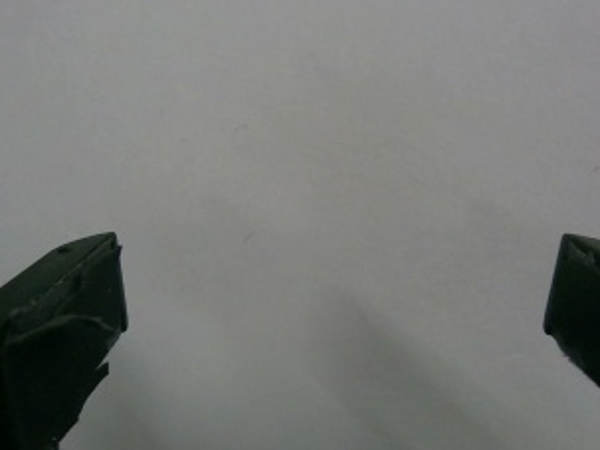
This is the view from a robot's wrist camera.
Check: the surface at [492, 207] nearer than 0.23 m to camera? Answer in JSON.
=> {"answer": true}
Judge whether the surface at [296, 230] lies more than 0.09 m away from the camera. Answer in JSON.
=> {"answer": true}
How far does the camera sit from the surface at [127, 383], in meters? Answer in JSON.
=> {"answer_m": 0.142}
